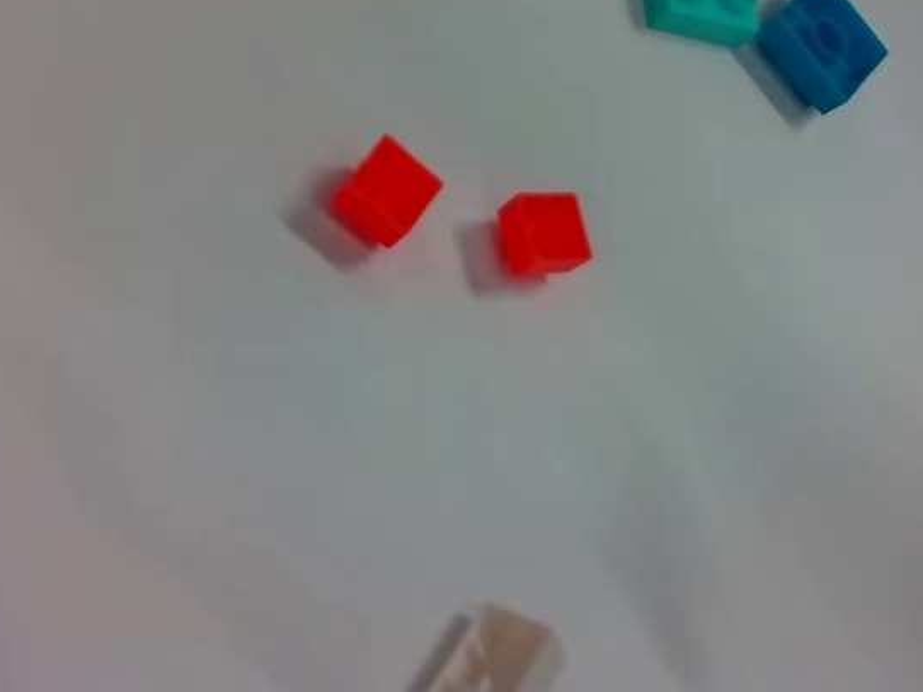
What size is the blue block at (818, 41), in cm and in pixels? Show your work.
Physical size: about 3.1 cm
Edge pixels: (788, 4), (857, 89)
Apparent size = sqrt((857 - 788)^2 + (89 - 4)^2) = 109 px
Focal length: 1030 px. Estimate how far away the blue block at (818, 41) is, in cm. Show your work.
Depth = focal length * physical size / apparent size = 1030 * 3.1 / 109 = 29.3 cm
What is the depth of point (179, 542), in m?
0.176
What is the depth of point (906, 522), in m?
0.262
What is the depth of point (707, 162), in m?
0.270
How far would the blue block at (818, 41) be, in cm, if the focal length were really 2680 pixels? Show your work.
Depth = focal length * physical size / apparent size = 2680 * 3.1 / 109 = 76.2 cm
